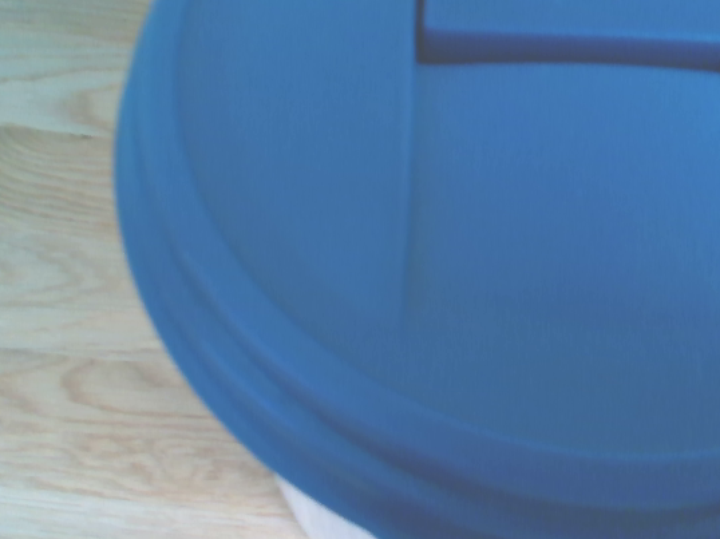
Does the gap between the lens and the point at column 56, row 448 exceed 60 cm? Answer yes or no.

No.

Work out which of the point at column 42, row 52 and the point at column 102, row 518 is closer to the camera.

point at column 102, row 518

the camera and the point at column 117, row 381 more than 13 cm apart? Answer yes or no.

Yes.

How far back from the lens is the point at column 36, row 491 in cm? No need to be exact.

29

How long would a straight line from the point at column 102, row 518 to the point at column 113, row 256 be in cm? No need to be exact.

10

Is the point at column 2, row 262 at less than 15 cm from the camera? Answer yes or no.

No.

